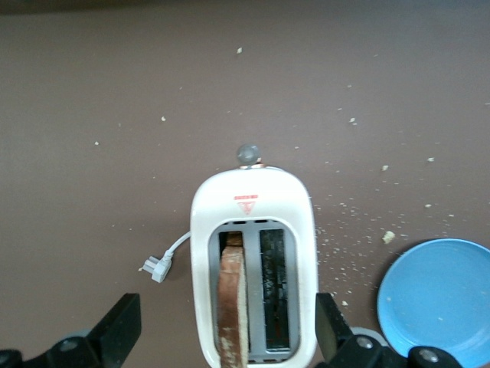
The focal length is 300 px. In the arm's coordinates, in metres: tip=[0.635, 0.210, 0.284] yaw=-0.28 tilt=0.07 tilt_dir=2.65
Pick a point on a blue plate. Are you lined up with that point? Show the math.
Blue plate: at (434, 291)
Going straight down, the gripper lands at: (247, 238)
Error right in the image ≈ 0.269 m
Error up in the image ≈ -0.120 m
Image right, in the arm's axes = (cos(yaw), sin(yaw)) = (cos(-0.28), sin(-0.28)) = (0.961, -0.276)
Image up, in the arm's axes = (-sin(yaw), cos(yaw)) = (0.276, 0.961)
Move = error right * image right + error up * image up = 0.269 * (0.961, -0.276) + (-0.120) * (0.276, 0.961) = (0.225, -0.190) m
Target = tip + move = (0.635, 0.210) + (0.225, -0.190) = (0.860, 0.020) m
Length of the move = sqrt(0.225^2 + (-0.190)^2) = 0.294 m
Lined up (within 0.02 m)? 0.294 >= 0.02, so no
